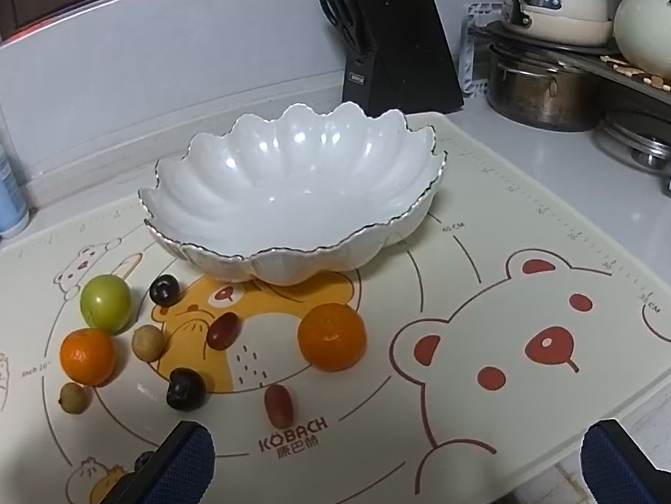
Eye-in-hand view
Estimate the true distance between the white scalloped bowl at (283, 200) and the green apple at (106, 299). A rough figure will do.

~9 inches

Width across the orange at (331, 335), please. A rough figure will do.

~2 inches

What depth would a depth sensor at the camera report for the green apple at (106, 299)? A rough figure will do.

~12 inches

